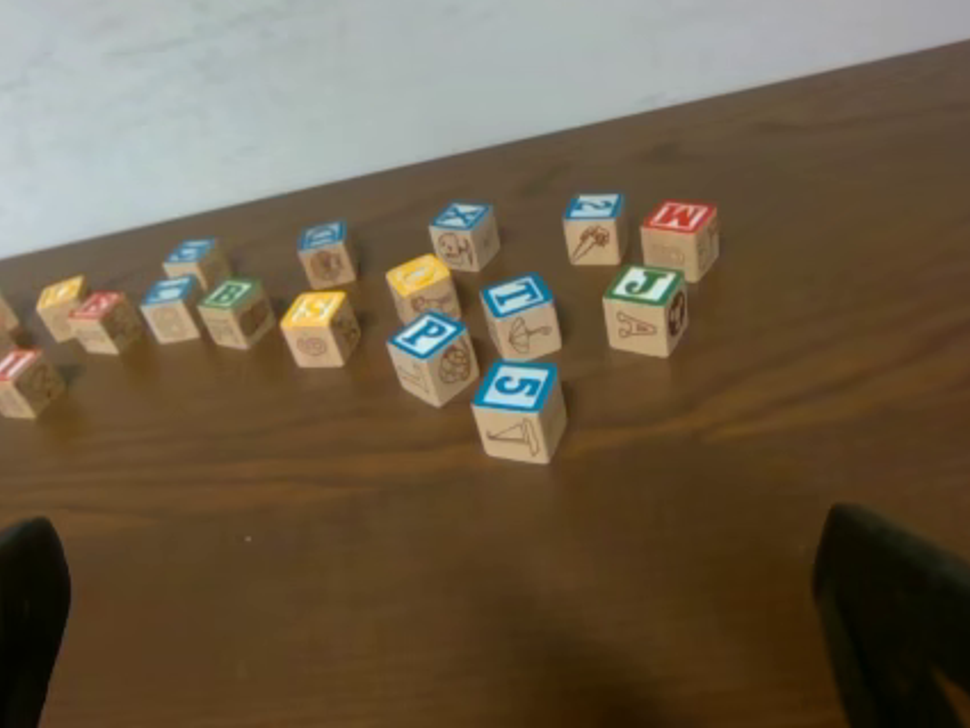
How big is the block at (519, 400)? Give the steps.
True span ~ 4.0 cm
Opposite edges: (519, 364), (519, 459)
Span in the image = 459 - 364 = 95 px
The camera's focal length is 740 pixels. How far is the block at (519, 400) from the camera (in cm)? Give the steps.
Depth = focal length * true span / span in the image = 740 * 4.0 / 95 = 31.2 cm
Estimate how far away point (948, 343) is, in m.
0.310
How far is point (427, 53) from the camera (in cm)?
56.6
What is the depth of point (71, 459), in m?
0.400
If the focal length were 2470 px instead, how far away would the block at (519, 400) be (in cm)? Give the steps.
Depth = focal length * true span / span in the image = 2470 * 4.0 / 95 = 104.0 cm
